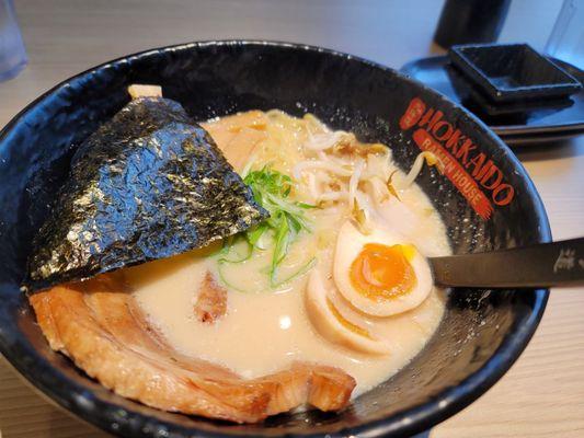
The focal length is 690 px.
Checking the black square dish against the sliced chashu pork @ x=157, y=364, the one with less depth is the sliced chashu pork.
The black square dish @ x=512, y=71 lies at a distance from the soft boiled egg half @ x=379, y=271 of about 232 millimetres.
The depth at the nori seaweed sheet is 282 millimetres.
From the viewpoint of this photo, the soft boiled egg half @ x=379, y=271 is 302 millimetres away.
Along the optical axis, the spot at pixel x=456, y=19 is offset behind the spot at pixel x=219, y=348 by 253 millimetres.
Looking through the camera, the spot at pixel x=413, y=355 is about 282 millimetres away.
The spot at pixel x=361, y=238 is at a depth of 315 millimetres.
The sliced chashu pork @ x=157, y=364 and the nori seaweed sheet @ x=140, y=196 sit about 75 millimetres from each other.
